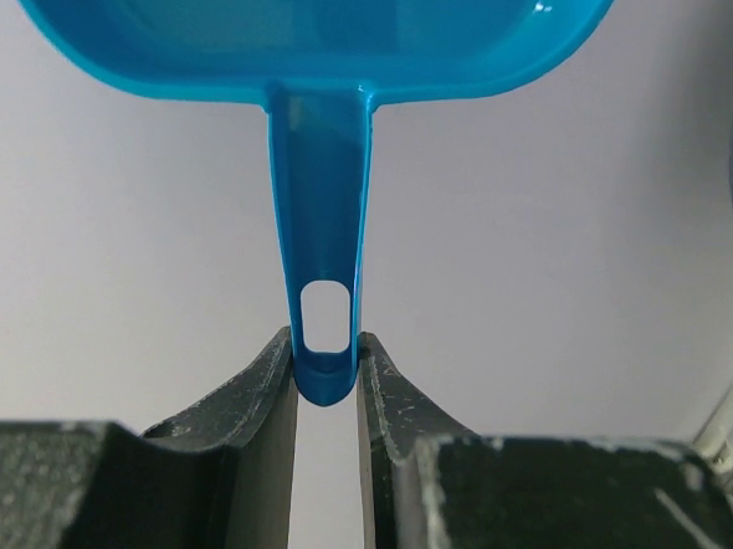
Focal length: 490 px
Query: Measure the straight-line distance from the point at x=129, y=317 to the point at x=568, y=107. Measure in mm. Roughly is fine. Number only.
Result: 255
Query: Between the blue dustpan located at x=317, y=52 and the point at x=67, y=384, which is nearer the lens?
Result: blue dustpan located at x=317, y=52
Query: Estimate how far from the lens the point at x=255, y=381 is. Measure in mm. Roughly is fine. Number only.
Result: 97
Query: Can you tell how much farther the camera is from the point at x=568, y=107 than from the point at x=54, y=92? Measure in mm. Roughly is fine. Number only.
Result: 35
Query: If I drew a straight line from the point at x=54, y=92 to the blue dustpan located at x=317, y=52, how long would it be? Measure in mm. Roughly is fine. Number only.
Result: 165
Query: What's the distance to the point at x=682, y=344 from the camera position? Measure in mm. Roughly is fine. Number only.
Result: 409
